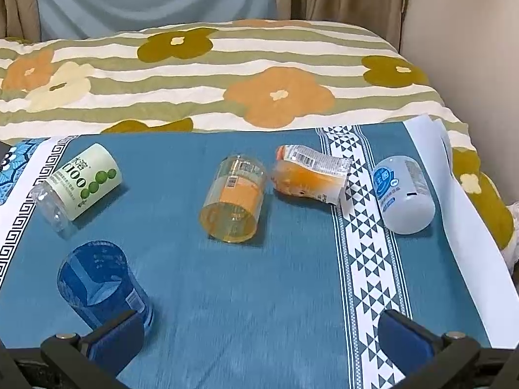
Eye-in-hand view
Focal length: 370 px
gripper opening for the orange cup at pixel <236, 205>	57 mm
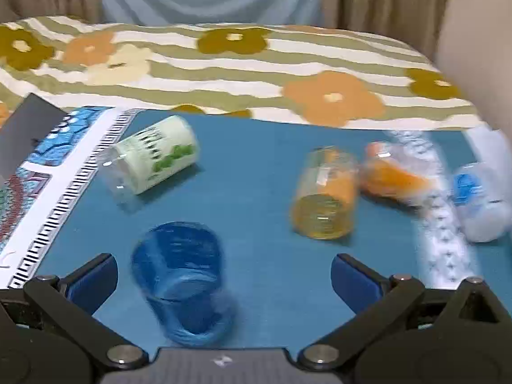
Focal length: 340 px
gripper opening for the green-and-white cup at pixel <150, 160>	62 mm
